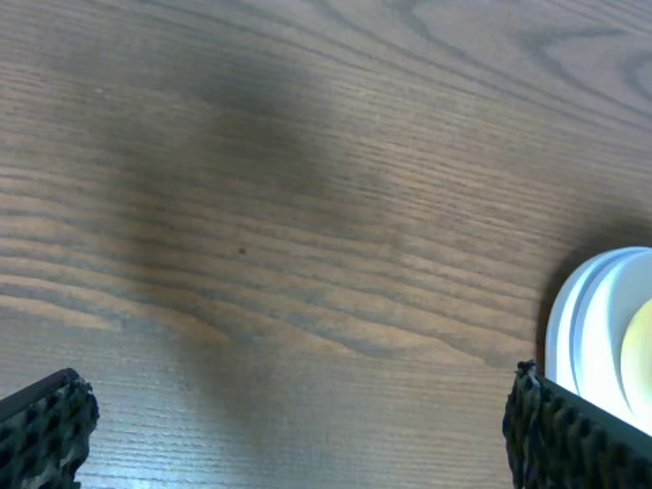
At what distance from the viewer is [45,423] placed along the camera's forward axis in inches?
3.13

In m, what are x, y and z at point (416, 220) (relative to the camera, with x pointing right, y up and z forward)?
(0.059, 0.016, 0.294)

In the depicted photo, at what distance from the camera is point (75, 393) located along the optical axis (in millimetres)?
91

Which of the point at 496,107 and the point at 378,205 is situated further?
the point at 496,107

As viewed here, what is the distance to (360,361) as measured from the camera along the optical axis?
0.866 feet

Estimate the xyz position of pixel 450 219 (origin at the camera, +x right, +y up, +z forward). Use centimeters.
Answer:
(8.3, 1.7, 30.1)

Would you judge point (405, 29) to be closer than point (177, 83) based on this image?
No

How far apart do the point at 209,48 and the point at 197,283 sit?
15.2 centimetres

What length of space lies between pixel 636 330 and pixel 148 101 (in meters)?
0.32

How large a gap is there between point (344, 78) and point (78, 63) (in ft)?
0.55

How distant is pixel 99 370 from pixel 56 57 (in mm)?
183

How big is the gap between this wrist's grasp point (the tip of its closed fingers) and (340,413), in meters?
0.17

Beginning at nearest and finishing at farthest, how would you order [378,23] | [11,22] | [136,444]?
[136,444]
[11,22]
[378,23]

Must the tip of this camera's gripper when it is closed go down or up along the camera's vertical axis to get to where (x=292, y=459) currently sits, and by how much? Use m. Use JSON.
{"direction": "down", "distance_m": 0.085}

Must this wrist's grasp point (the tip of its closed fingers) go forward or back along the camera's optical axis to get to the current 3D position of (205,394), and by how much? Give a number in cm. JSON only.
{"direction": "forward", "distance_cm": 14.1}

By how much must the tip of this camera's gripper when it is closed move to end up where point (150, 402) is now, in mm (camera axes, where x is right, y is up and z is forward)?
(-87, -50, 133)

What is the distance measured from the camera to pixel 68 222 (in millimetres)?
235

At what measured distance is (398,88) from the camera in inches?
12.27

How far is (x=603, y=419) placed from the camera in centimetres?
7.5

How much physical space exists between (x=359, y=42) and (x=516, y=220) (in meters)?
0.17

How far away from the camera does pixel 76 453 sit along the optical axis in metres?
0.09

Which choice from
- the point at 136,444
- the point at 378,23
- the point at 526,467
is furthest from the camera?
the point at 378,23

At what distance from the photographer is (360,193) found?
28.7 centimetres

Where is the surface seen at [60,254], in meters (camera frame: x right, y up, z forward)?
(-0.144, -0.005, 0.230)

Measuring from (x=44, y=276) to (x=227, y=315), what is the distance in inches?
3.91

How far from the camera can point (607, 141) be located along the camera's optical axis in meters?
0.35

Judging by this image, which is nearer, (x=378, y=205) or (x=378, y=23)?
(x=378, y=205)
